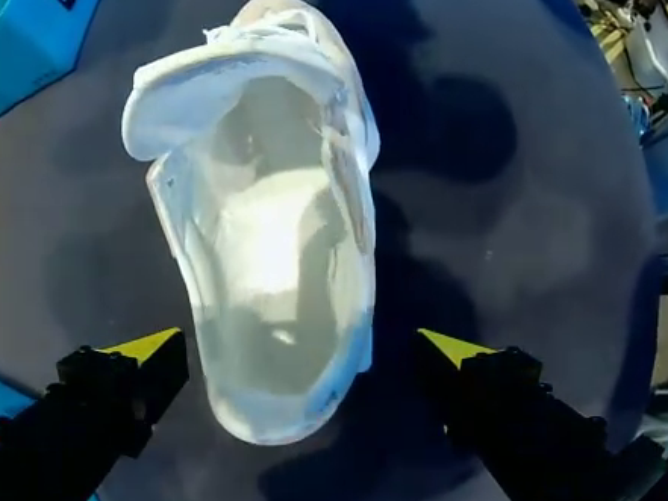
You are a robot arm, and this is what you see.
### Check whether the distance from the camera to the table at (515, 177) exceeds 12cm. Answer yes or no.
yes

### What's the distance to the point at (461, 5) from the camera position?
23.0cm

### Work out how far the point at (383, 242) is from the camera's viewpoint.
22.1cm

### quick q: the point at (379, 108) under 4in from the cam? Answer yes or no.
no

